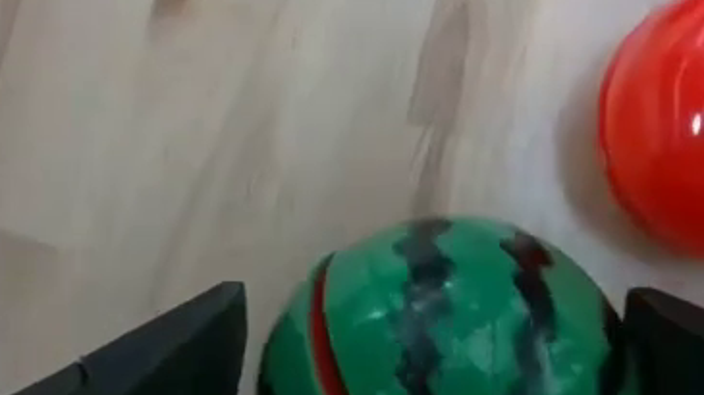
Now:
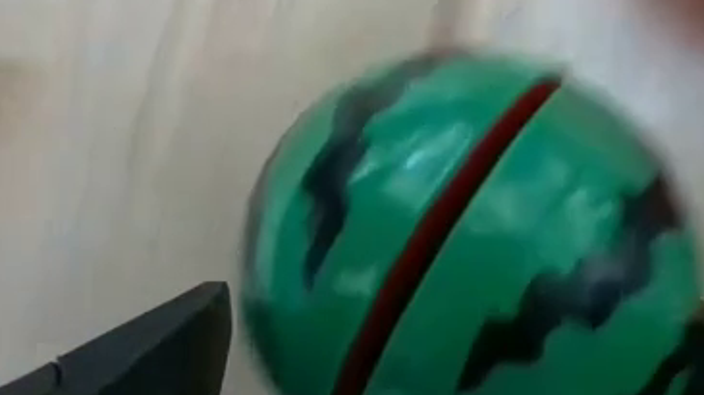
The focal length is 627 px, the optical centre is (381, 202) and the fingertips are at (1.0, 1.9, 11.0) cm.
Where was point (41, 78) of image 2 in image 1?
[66, 257]
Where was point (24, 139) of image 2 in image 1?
[45, 307]
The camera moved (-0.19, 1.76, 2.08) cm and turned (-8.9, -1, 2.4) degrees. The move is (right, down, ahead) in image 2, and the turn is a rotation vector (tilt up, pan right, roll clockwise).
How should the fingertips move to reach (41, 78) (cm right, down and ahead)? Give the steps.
Same point in image 1: (66, 257)
Lens distortion: small
Without the rotation = (66, 257) rotated by (8.9, 1, -2.4) degrees = (81, 172)
Parallax in y = 172 − 78 = 94 px
Pixels from centre = 172 − 202 = -30 px
Depth = (focal length × move down − pixels from centre × move ahead) ÷ parallax = (627 × 1.76 − (-30) × 2.08) ÷ 94 = (1103.52 − (-62.4)) ÷ 94 = 1165.92 ÷ 94 = 12.4 cm
Right of the camera = (x − centre x) × depth ÷ focal length = (41 − 381) × 12.4 ÷ 627 = -6.7 cm
Down from the camera = (y − centre y) × depth ÷ focal length = (78 − 202) × 12.4 ÷ 627 = -2.5 cm
Offset = (right, down, depth) − fingertips = (-6.7, -2.5, 12.4) − (1.0, 1.9, 11.0) = (-7.7, -4.4, 1.4) cm
Is that point where the fingertips would close? no
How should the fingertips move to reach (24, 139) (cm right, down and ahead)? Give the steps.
Same point in image 1: (45, 307)
Lens distortion: small
Without the rotation = (45, 307) rotated by (8.9, 1, -2.4) degrees = (66, 222)
Parallax in y = 222 − 139 = 83 px
Pixels from centre = 222 − 202 = 20 px
Depth = (focal length × move down − pixels from centre × move ahead) ÷ parallax = (627 × 1.76 − 20 × 2.08) ÷ 83 = (1103.52 − 41.6) ÷ 83 = 1061.92 ÷ 83 = 12.8 cm
Right of the camera = (x − centre x) × depth ÷ focal length = (24 − 381) × 12.8 ÷ 627 = -7.3 cm
Down from the camera = (y − centre y) × depth ÷ focal length = (139 − 202) × 12.8 ÷ 627 = -1.3 cm
Offset = (right, down, depth) − fingertips = (-7.3, -1.3, 12.8) − (1.0, 1.9, 11.0) = (-8.3, -3.2, 1.8) cm
Is that point where the fingertips would close? no
